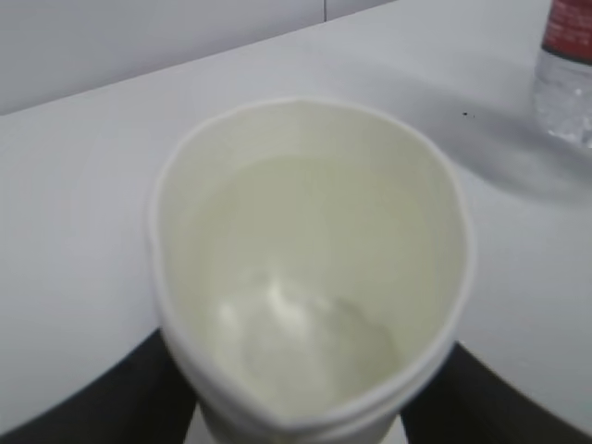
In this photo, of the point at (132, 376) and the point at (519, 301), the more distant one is the point at (519, 301).
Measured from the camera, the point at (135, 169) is 28.7 centimetres away.
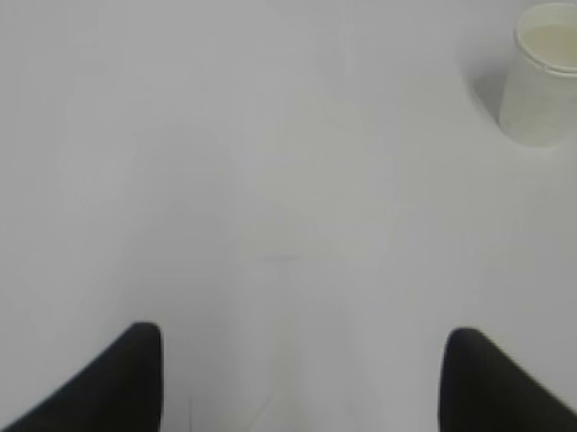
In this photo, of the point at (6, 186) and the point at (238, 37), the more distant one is the point at (238, 37).
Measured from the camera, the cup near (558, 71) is 39.7 centimetres away.
